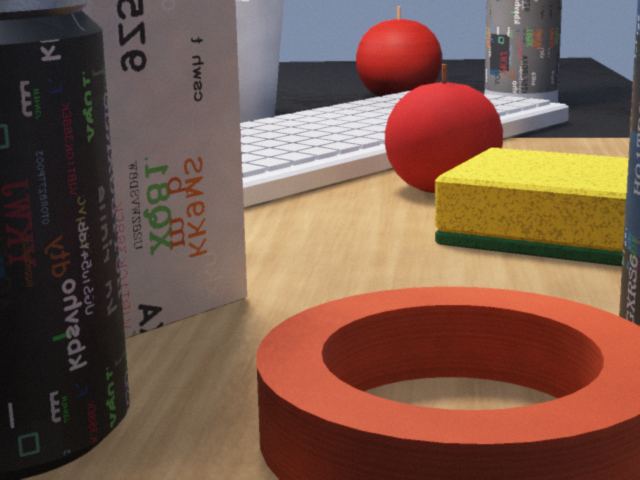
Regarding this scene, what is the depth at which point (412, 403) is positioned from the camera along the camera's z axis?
0.319 m

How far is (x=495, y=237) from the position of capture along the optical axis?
46.8 cm

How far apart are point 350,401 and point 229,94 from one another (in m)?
0.161

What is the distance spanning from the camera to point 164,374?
0.344 meters

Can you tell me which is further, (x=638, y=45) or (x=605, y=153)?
(x=605, y=153)

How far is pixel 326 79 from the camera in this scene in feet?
3.401

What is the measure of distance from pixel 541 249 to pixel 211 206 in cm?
14.9

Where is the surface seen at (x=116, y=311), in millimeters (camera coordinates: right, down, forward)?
(-55, 19, 291)

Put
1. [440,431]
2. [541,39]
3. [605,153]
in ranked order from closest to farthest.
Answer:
[440,431]
[605,153]
[541,39]

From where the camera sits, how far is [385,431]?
9.75 inches

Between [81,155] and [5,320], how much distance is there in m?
0.044

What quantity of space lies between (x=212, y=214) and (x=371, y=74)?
503 mm

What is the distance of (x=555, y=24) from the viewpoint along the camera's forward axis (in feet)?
2.669

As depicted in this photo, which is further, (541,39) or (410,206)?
(541,39)

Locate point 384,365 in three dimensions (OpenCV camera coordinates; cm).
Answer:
(2.0, 3.8, 33.1)

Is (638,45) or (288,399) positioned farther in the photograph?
(638,45)

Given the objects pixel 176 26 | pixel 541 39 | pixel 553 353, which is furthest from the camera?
pixel 541 39

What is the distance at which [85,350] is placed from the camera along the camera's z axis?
0.278m

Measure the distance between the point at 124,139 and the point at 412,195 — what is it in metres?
0.241

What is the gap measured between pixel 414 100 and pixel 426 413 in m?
0.318

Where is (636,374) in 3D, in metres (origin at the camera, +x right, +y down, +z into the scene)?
(0.081, 0.034, 0.276)

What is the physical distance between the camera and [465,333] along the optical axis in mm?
333

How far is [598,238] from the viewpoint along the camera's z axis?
445 millimetres
